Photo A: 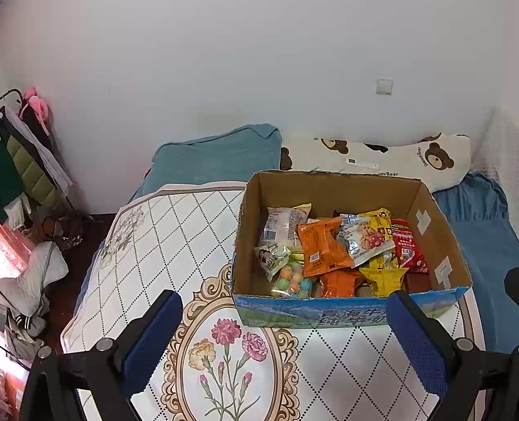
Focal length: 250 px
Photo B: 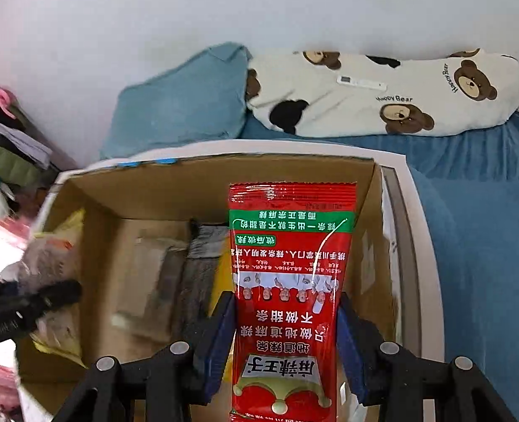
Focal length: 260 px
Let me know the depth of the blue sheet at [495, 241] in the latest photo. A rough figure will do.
483 millimetres.

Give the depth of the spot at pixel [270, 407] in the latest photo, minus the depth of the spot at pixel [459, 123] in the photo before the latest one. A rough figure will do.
-976 millimetres.

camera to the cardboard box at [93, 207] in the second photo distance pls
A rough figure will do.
304 millimetres.

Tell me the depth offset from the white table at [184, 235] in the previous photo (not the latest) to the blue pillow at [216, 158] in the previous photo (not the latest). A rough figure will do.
759 millimetres.

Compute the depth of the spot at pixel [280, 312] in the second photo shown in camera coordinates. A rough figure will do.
100 millimetres.

